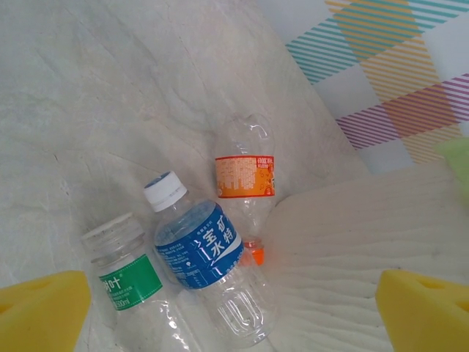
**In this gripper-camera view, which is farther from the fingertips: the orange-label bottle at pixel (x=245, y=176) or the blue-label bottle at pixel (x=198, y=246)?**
The orange-label bottle.

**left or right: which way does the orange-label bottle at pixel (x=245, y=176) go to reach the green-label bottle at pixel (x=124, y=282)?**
Left.

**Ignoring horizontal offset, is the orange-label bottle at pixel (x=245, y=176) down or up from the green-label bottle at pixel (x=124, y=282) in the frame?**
Up.

